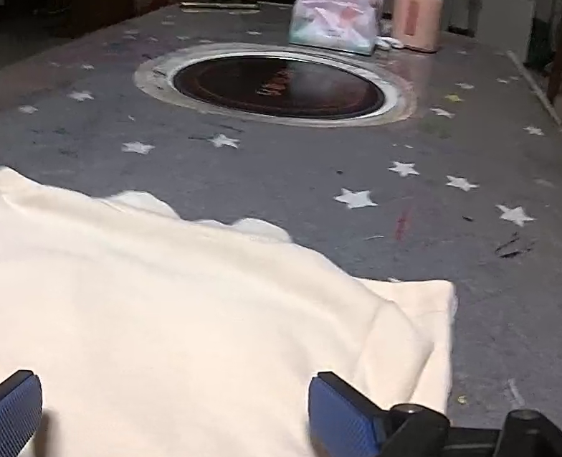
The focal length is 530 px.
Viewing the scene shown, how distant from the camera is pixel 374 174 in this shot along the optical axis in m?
0.396

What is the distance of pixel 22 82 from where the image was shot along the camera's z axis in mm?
539

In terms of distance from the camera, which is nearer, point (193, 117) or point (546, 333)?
point (546, 333)

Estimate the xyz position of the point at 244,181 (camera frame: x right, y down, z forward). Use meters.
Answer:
(-0.025, -0.032, 0.363)

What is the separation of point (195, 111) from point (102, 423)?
359 millimetres

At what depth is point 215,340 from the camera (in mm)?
202

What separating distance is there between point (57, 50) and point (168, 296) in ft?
1.940

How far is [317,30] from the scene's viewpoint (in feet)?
2.402

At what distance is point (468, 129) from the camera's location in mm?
520

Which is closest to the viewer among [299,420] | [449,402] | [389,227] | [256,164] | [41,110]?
[299,420]

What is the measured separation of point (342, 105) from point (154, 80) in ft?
0.665

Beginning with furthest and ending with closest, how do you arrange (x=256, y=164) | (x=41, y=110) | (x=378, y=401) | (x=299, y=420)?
(x=41, y=110) > (x=256, y=164) > (x=378, y=401) > (x=299, y=420)

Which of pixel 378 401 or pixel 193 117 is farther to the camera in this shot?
pixel 193 117

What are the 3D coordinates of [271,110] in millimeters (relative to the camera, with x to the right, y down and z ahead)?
(-7, -114, 509)

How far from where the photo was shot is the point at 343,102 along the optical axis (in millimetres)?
550

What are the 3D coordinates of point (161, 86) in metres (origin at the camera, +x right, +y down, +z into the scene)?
(-0.121, -0.150, 0.536)

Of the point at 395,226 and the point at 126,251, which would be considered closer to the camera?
the point at 126,251

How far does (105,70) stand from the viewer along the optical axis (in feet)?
1.894

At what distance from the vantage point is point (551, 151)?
1.658 feet

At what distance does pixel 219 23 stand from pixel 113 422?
824 millimetres

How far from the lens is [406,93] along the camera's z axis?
597 mm

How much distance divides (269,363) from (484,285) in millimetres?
157

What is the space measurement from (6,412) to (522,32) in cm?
475.4
